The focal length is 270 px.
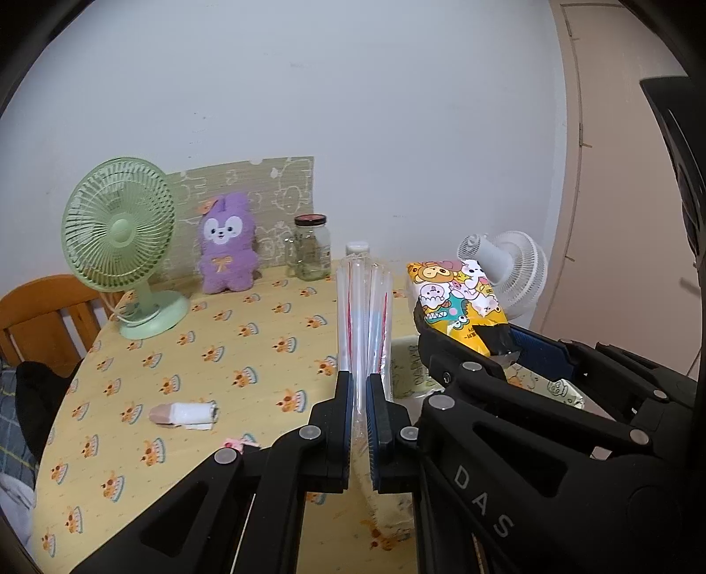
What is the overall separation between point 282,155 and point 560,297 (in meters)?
1.210

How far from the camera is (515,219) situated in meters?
0.875

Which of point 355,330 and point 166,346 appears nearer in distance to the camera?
point 355,330

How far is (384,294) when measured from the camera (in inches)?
5.79

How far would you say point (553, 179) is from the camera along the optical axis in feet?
2.712

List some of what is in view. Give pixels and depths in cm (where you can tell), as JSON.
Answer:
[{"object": "clear straw pack", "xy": [363, 318]}, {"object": "bench", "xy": [199, 353], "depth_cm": 37.2}]

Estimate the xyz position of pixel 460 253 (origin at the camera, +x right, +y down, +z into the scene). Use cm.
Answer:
(29.6, -15.7, 72.6)

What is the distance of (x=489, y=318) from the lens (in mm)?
129

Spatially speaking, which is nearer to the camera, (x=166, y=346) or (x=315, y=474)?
(x=315, y=474)

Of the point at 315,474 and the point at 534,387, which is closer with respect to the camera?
the point at 315,474

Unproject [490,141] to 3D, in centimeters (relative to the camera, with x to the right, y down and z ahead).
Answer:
(44.0, -54.5, 69.1)

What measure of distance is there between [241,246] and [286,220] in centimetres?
15.0

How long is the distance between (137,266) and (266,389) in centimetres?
29.2

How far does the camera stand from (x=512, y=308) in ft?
2.171

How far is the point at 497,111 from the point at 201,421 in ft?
3.580

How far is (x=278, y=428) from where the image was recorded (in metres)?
0.272

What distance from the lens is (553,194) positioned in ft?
2.801

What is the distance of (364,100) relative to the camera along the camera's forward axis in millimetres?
537
